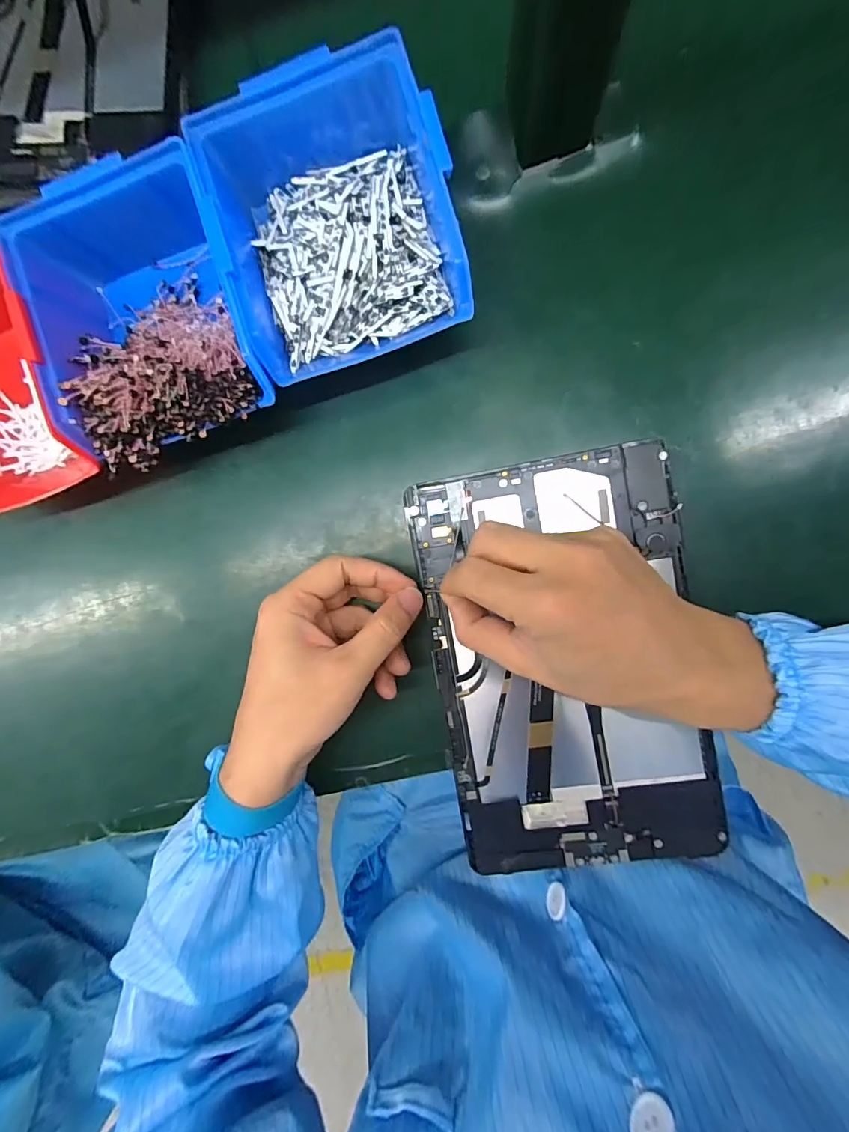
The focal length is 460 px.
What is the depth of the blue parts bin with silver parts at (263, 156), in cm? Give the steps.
Edges: (289, 62), (380, 357)
Actual size ≈ 17.7 cm
Size in pixels = √((380 - 289)² + (357 - 62)²) = 309 px
Depth = focal length × actual size / size in pixels = 460 × 17.7 / 309 = 26.3 cm
